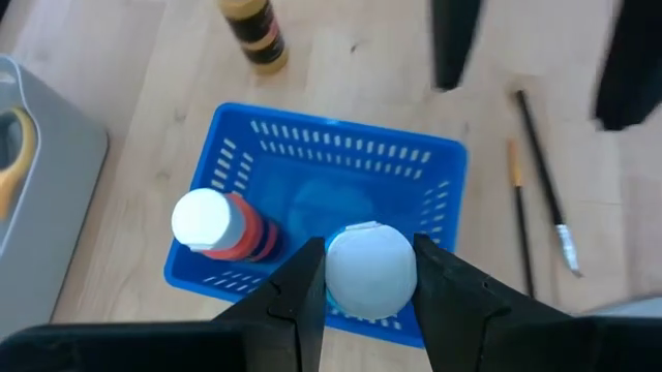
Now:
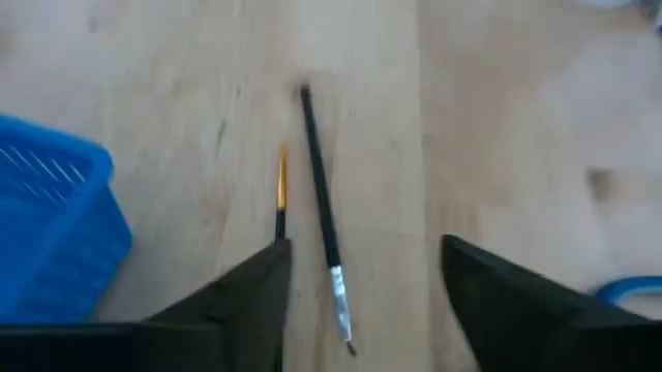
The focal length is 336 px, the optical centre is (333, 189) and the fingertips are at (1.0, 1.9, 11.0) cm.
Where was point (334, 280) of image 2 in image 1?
[560, 232]
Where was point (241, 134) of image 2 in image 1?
[479, 132]
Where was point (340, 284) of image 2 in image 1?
[564, 234]
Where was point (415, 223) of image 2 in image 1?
[612, 193]
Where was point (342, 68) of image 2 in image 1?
[543, 71]
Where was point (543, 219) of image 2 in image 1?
out of view
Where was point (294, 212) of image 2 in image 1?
[525, 186]
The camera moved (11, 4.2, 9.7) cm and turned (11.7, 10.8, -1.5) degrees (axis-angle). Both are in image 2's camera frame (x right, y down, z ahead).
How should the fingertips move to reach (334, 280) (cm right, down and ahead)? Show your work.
Same point in image 1: (560, 232)
Lens distortion: small
Without the rotation = (560, 232) rotated by (-11.7, -10.8, 1.5) degrees = (483, 302)
Disparity in x = 483 − 334 = 149 px
Pixels from centre = 483 − 333 = 150 px
Depth = (focal length × move right − pixels from centre × move ahead) ÷ disparity = (336 × 11 − 150 × 9.7) ÷ 149 = (3696 − 1455) ÷ 149 = 2241 ÷ 149 = 15.0 cm
Right of the camera = (x − centre x) × depth ÷ focal length = (334 − 333) × 15.0 ÷ 336 = 0.0 cm
Down from the camera = (y − centre y) × depth ÷ focal length = (280 − 189) × 15.0 ÷ 336 = 4.1 cm
Offset = (right, down, depth) − fingertips = (0.0, 4.1, 15.0) − (1.0, 1.9, 11.0) = (-1.0, 2.2, 4.0) cm
Would the fingertips close on that exact spot? no
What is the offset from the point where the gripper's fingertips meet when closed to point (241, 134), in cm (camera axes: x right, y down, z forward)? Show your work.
Same point in image 1: (479, 132)
Lens distortion: small
Without the rotation = (479, 132) rotated by (-11.7, -10.8, 1.5) degrees = (408, 205)
Disparity in x = 408 − 241 = 167 px
Pixels from centre = 408 − 333 = 75 px
Depth = (focal length × move right − pixels from centre × move ahead) ÷ disparity = (336 × 11 − 75 × 9.7) ÷ 167 = (3696 − 727.5) ÷ 167 = 2968.5 ÷ 167 = 17.8 cm
Right of the camera = (x − centre x) × depth ÷ focal length = (241 − 333) × 17.8 ÷ 336 = -4.9 cm
Down from the camera = (y − centre y) × depth ÷ focal length = (134 − 189) × 17.8 ÷ 336 = -2.9 cm
Offset = (right, down, depth) − fingertips = (-4.9, -2.9, 17.8) − (1.0, 1.9, 11.0) = (-5.9, -4.8, 6.8) cm
Would the fingertips close on that exact spot? no
